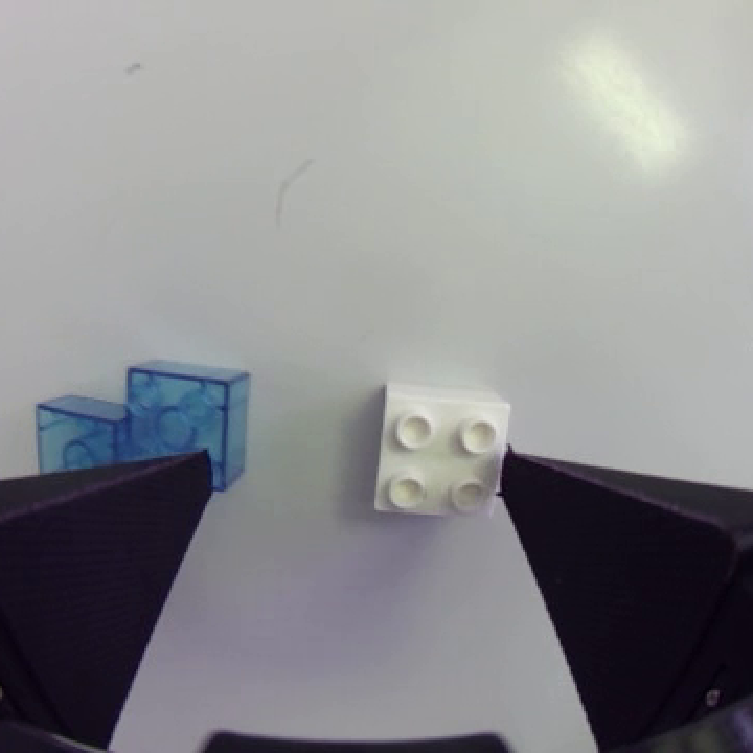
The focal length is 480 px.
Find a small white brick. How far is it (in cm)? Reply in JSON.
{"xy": [442, 448], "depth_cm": 12.1}
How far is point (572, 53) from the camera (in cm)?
12.3
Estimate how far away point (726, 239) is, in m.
0.12
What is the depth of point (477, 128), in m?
0.13
